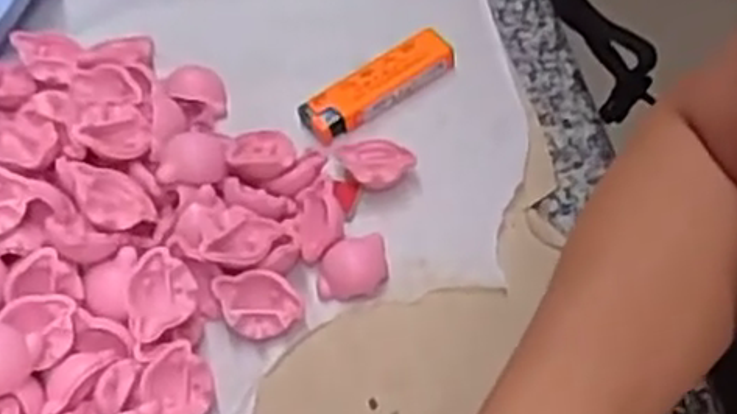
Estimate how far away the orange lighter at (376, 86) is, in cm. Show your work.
Edges: (306, 129), (446, 41)
Actual span ~ 8.1 cm
Span in the image = sqrt((446 - 306)**2 + (129 - 41)**2) = 165 px
Focal length ~ 1000 px
Distance = focal length * actual span / span in the image = 1000 * 8.1 / 165 = 49.1 cm
